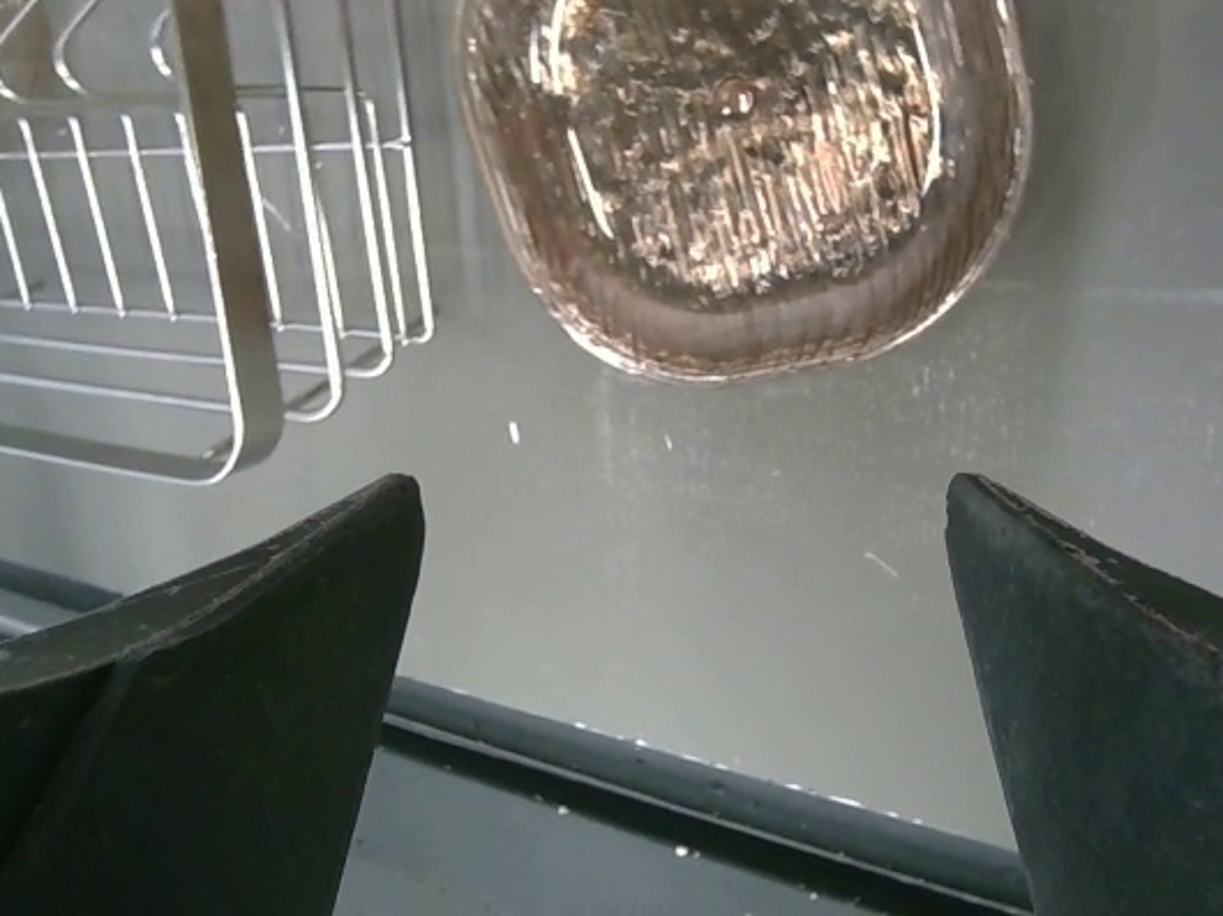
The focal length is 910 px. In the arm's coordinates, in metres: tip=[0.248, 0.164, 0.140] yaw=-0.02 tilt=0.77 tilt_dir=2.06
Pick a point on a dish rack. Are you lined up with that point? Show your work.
Dish rack: pixel (248, 21)
Where the gripper would land, going straight down: (874, 353)
Error right in the image ≈ -0.234 m
Error up in the image ≈ 0.102 m
Image right, in the arm's axes = (cos(yaw), sin(yaw)) = (cos(-0.02), sin(-0.02)) = (1.000, -0.020)
Image up, in the arm's axes = (-sin(yaw), cos(yaw)) = (0.020, 1.000)
Move = error right × image right + error up × image up = -0.234 × (1.000, -0.020) + 0.102 × (0.020, 1.000) = (-0.232, 0.107) m
Target = tip + move = (0.248, 0.164) + (-0.232, 0.107) = (0.016, 0.271) m
Distance to move = √((-0.232)² + 0.107²) = 0.255 m
Lined up (within 0.02 m)? 0.255 ≥ 0.02, so no
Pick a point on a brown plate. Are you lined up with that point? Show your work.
Brown plate: pixel (744, 91)
Where the gripper would land, going straight down: (874, 353)
Error right in the image ≈ -0.030 m
Error up in the image ≈ 0.072 m
Image right, in the arm's axes = (cos(yaw), sin(yaw)) = (cos(-0.02), sin(-0.02)) = (1.000, -0.020)
Image up, in the arm's axes = (-sin(yaw), cos(yaw)) = (0.020, 1.000)
Move = error right × image right + error up × image up = -0.030 × (1.000, -0.020) + 0.072 × (0.020, 1.000) = (-0.029, 0.073) m
Target = tip + move = (0.248, 0.164) + (-0.029, 0.073) = (0.219, 0.237) m
Distance to move = √((-0.029)² + 0.073²) = 0.079 m
Lined up (within 0.02 m)? 0.079 ≥ 0.02, so no
